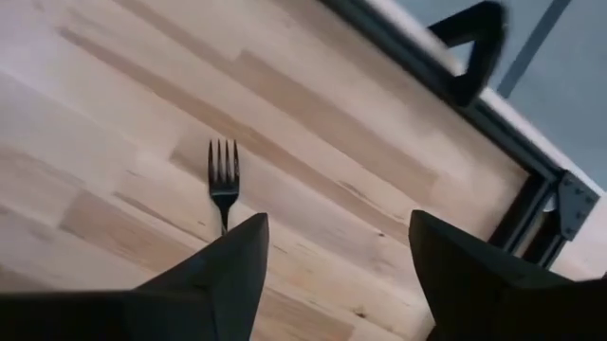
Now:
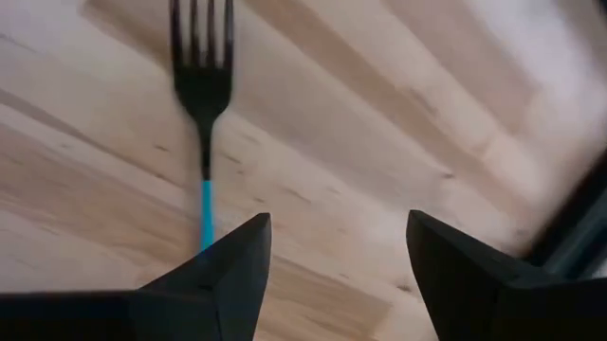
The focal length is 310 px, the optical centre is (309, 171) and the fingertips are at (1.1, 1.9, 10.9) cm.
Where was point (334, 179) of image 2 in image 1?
[300, 238]
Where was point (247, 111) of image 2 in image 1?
[248, 202]
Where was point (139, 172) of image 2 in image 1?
[189, 236]
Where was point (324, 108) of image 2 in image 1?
[291, 196]
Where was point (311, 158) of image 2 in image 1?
[285, 225]
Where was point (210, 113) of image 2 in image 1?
[227, 203]
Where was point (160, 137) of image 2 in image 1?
[201, 217]
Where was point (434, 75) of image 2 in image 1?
[359, 173]
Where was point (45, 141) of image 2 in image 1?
[144, 221]
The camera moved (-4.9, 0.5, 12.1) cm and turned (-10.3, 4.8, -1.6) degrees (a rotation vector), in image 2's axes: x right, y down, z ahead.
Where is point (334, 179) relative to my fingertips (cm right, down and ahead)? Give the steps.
In image 1: (300, 238)
Lens distortion: small
With the camera's turn undone = (300, 238) rotated by (10.3, -4.8, 1.6) degrees = (273, 181)
Disparity in x = 273 - 334 = -61 px
Pixels from centre = 273 - 309 = -36 px
Depth = (focal length · move right - pixels from centre · move ahead) / disparity = (310 · (-4.9) - (-36) · 12.1) / (-61) = (-1519 - (-435.6)) / (-61) = -1083.4 / (-61) = 17.8 cm
Right of the camera = (x - centre x) · depth / focal length = (334 - 309) · 17.8 / 310 = 1.4 cm
Down from the camera = (y - centre y) · depth / focal length = (179 - 171) · 17.8 / 310 = 0.5 cm
Offset = (right, down, depth) - fingertips = (1.4, 0.5, 17.8) - (1.1, 1.9, 10.9) = (0.3, -1.4, 6.9) cm
Between the fingers? no
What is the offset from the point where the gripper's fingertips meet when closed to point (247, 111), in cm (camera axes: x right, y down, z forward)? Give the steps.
In image 1: (248, 202)
Lens distortion: small
With the camera's turn undone = (248, 202) rotated by (10.3, -4.8, 1.6) degrees = (220, 144)
Disparity in y = 144 - 111 = 33 px
Pixels from centre = 144 - 171 = -27 px
Depth = (focal length · move down - pixels from centre · move ahead) / disparity = (310 · 0.5 - (-27) · 12.1) / 33 = (155 - (-326.7)) / 33 = 481.7 / 33 = 14.6 cm
Right of the camera = (x - centre x) · depth / focal length = (247 - 309) · 14.6 / 310 = -2.9 cm
Down from the camera = (y - centre y) · depth / focal length = (111 - 171) · 14.6 / 310 = -2.8 cm
Offset = (right, down, depth) - fingertips = (-2.9, -2.8, 14.6) - (1.1, 1.9, 10.9) = (-4.0, -4.7, 3.7) cm
Between the fingers? no
